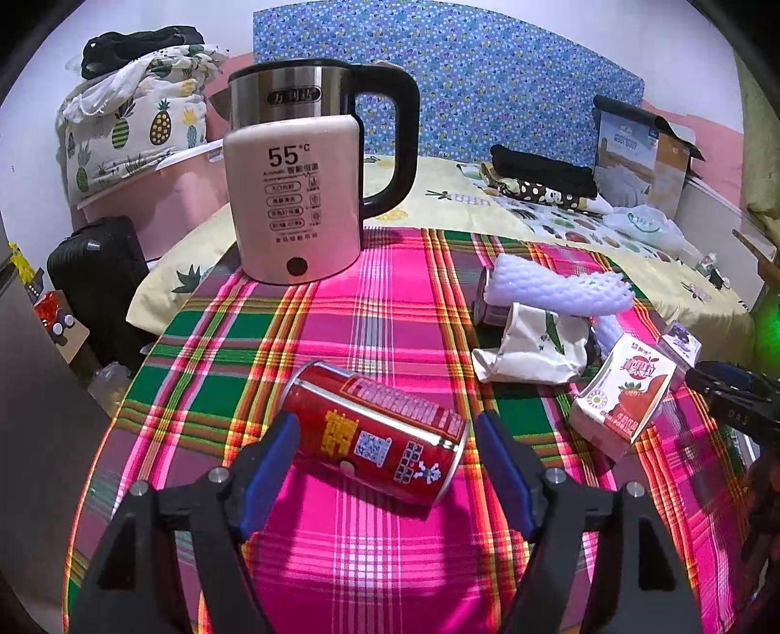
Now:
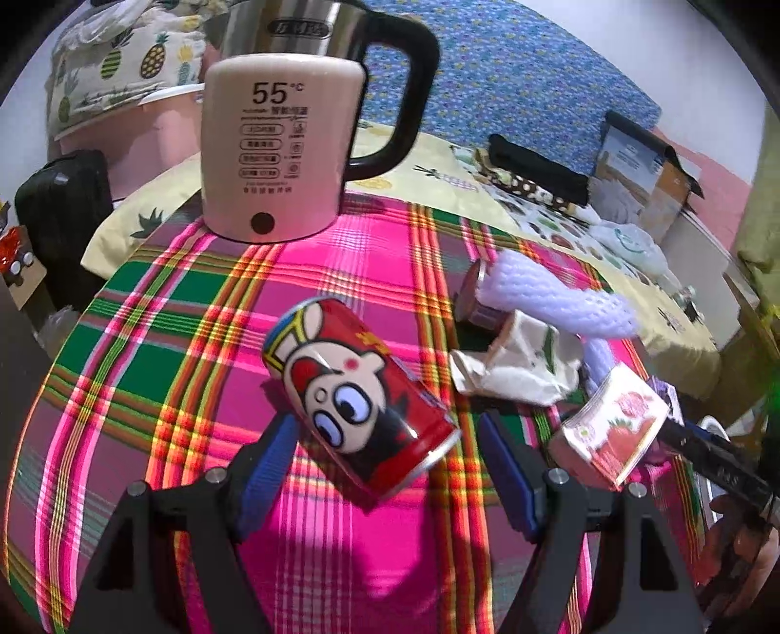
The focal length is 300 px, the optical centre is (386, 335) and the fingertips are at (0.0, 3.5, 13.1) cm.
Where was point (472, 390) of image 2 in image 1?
[490, 377]
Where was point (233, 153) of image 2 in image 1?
[262, 210]
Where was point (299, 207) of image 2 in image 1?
[326, 248]
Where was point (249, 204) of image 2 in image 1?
[283, 252]
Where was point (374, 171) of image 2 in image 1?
[385, 207]
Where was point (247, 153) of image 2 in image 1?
[274, 209]
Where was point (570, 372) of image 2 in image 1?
[578, 350]
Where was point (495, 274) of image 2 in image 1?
[495, 277]
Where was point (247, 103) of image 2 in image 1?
[266, 167]
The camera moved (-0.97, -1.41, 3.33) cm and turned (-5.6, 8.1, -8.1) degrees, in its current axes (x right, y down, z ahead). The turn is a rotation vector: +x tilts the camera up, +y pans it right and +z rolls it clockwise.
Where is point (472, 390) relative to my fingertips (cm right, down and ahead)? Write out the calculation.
Match in image 1: (490, 377)
Lens distortion: small
Corrected for the turn = (490, 377) rotated by (5.6, -8.1, 8.1) degrees = (439, 357)
Parallax in x = 439 - 472 = -33 px
Pixels from centre = 439 - 386 = 53 px
Depth = (focal length × move right - pixels from centre × move ahead) / parallax = (300 × (-0.97) - 53 × 3.33) / (-33) = (-291 - 176.49) / (-33) = -467.49 / (-33) = 14.2 cm
Right of the camera ≈ 4.2 cm
Down from the camera ≈ 2.8 cm
Offset = (right, down, depth) - fingertips = (4.2, 2.8, 14.2) - (0.0, 3.5, 13.1) = (4.2, -0.7, 1.1) cm
Between the fingers? maybe
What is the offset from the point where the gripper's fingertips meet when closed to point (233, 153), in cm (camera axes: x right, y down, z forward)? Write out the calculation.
Match in image 1: (262, 210)
Lens distortion: too large to triangulate
Estimated depth ≈ 16.6 cm
Right of the camera ≈ -10.9 cm
Down from the camera ≈ -13.0 cm
Offset = (right, down, depth) - fingertips = (-10.9, -13.0, 16.6) - (0.0, 3.5, 13.1) = (-10.9, -16.5, 3.5) cm
Between the fingers? no
